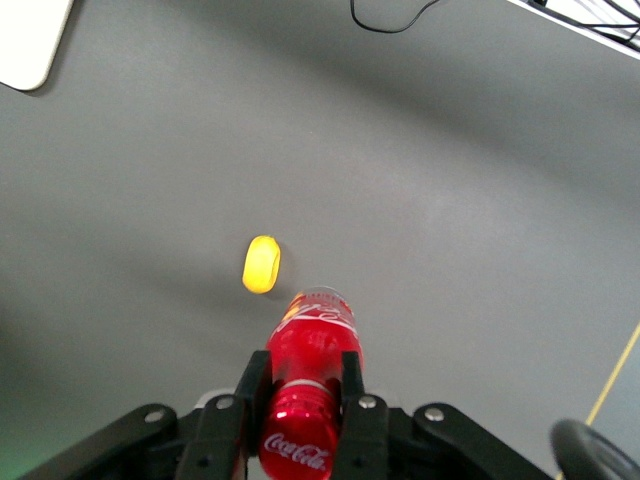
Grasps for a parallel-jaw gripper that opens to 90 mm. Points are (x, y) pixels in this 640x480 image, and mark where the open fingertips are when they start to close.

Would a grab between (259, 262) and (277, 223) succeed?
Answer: No

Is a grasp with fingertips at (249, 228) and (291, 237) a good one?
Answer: No

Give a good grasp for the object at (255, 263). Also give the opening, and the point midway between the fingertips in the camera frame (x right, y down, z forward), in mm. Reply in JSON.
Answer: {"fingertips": [[242, 259], [285, 268]], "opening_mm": 62, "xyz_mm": [-87, 33, 553]}

